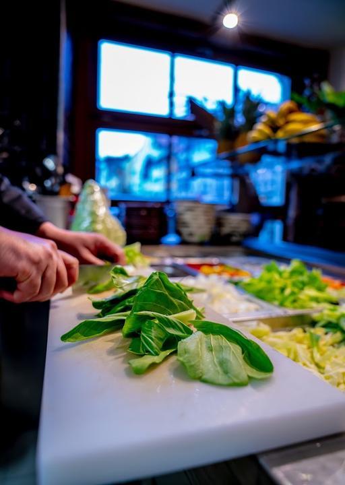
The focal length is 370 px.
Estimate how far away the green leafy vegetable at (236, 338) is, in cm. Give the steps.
Edges: (197, 320), (272, 372)
Physical size ≈ 14.9 cm
Size in pixels = sqrt((272 - 197)^2 + (372 - 320)^2) = 91 px
Distance from the camera = focal length * physical size / size in pixels = 370 * 14.9 / 91 = 60.6 cm
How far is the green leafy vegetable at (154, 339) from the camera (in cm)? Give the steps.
Edges: (154, 319), (154, 355)
Physical size ≈ 6.1 cm
Size in pixels = 355 - 319 = 36 px
Distance from the camera = focal length * physical size / size in pixels = 370 * 6.1 / 36 = 62.7 cm
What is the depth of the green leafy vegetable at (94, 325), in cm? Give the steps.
Edges: (60, 337), (126, 318)
Physical size ≈ 13.4 cm
Size in pixels = sqrt((126 - 60)^2 + (337 - 318)^2) = 69 px
Distance from the camera = focal length * physical size / size in pixels = 370 * 13.4 / 69 = 71.9 cm
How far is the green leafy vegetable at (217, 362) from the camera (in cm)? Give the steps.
Edges: (177, 353), (246, 369)
Physical size ≈ 11.1 cm
Size in pixels = sqrt((246 - 177)^2 + (369 - 353)^2) = 71 px
Distance from the camera = focal length * physical size / size in pixels = 370 * 11.1 / 71 = 57.8 cm
